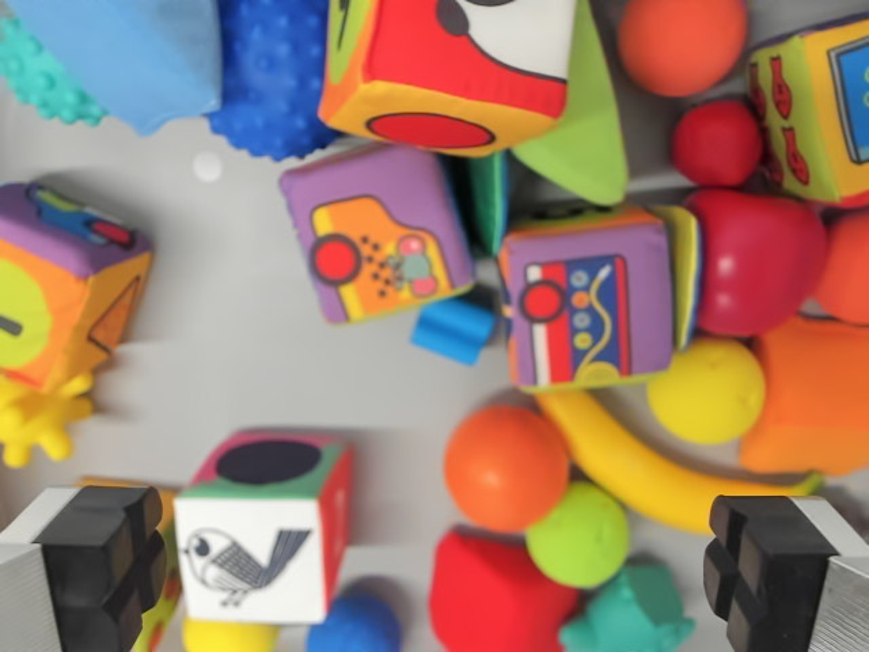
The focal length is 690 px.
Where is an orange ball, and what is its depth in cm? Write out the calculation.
Location: (505, 466)
Edges: (443, 468), (569, 468)
Apparent size = 569 - 443 = 126 px
Physical size ≈ 7.2 cm
Depth = focal length * physical size / apparent size = 690 * 7.2 / 126 = 39.4 cm
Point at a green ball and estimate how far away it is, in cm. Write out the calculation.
Location: (579, 534)
Edges: (548, 576), (617, 502)
Apparent size = sqrt((617 - 548)^2 + (576 - 502)^2) = 101 px
Physical size ≈ 6.0 cm
Depth = focal length * physical size / apparent size = 690 * 6.0 / 101 = 41.0 cm
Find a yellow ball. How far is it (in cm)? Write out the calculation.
Location: (706, 391)
Edges: (670, 432), (752, 354)
Apparent size = sqrt((752 - 670)^2 + (432 - 354)^2) = 113 px
Physical size ≈ 6.1 cm
Depth = focal length * physical size / apparent size = 690 * 6.1 / 113 = 37.2 cm
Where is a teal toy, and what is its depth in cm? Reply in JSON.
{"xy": [632, 614], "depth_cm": 41.4}
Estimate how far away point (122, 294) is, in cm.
39.4
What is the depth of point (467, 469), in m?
0.380
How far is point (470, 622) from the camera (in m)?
0.431
